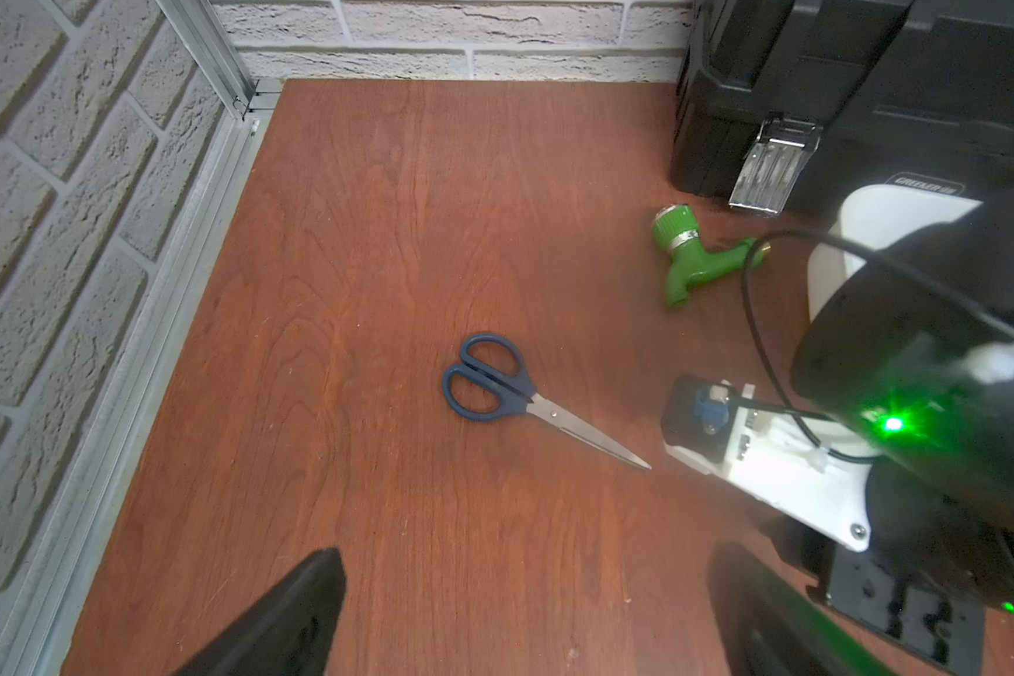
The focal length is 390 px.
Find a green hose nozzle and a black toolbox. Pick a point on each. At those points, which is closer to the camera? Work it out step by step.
Green hose nozzle: at (696, 265), depth ≈ 33.8 cm
Black toolbox: at (851, 80), depth ≈ 28.6 cm
Depths: 28.6 < 33.8
Answer: black toolbox
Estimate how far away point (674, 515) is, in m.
0.28
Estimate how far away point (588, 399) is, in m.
0.31
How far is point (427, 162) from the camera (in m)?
0.42
